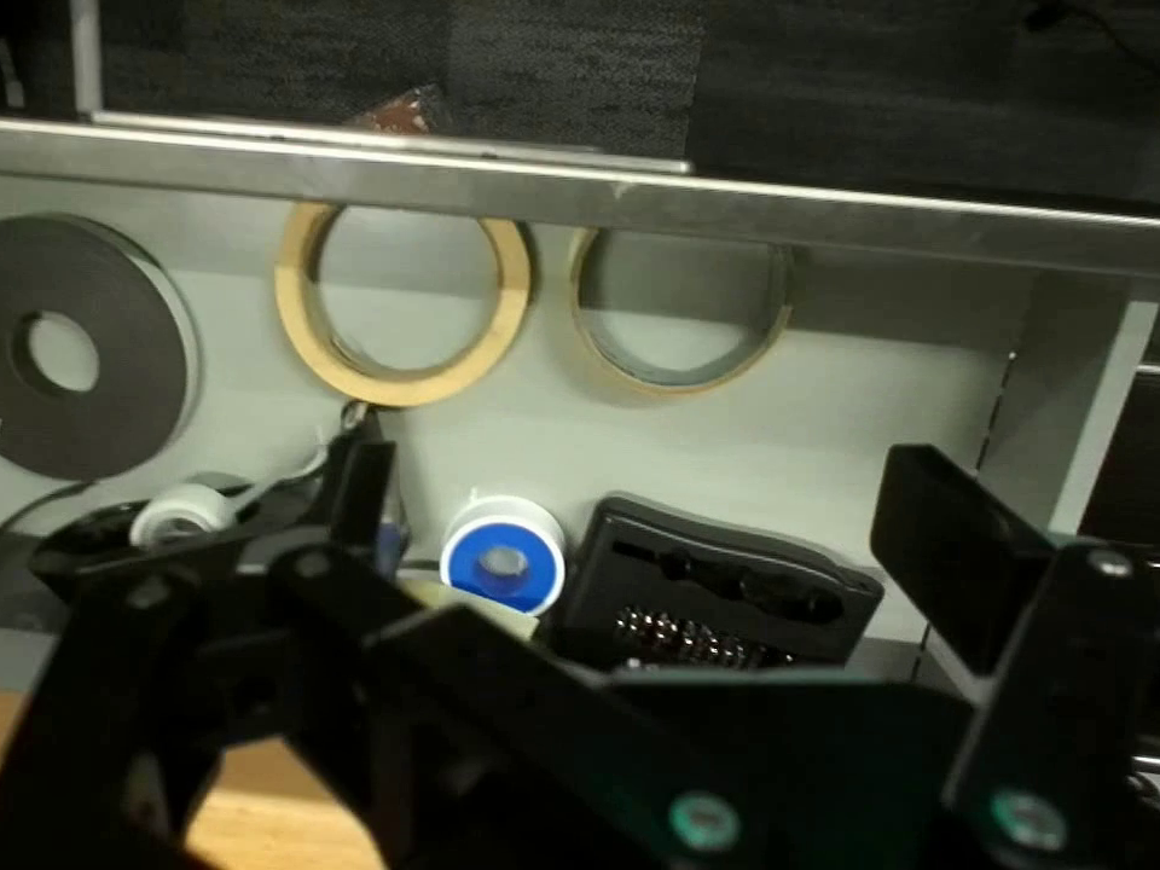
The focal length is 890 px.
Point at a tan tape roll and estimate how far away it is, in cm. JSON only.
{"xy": [399, 388], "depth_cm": 39.0}
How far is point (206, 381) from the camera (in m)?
0.40
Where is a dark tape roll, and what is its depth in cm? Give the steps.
Pixel: (39, 264)
Endpoints: (0, 222), (112, 473)
Apparent span = √((112 - 0)² + (473 - 222)²) = 275 px
Real span ≈ 11.8 cm
Distance = focal length × real span / apparent span = 890 × 11.8 / 275 = 38.2 cm
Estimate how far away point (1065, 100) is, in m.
1.13
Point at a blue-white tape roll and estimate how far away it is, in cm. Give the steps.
Pixel: (502, 557)
Endpoints: (448, 528), (564, 571)
Apparent span = √((564 - 448)² + (571 - 528)²) = 124 px
Real span ≈ 5.5 cm
Distance = focal length × real span / apparent span = 890 × 5.5 / 124 = 39.5 cm
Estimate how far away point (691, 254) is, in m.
0.36
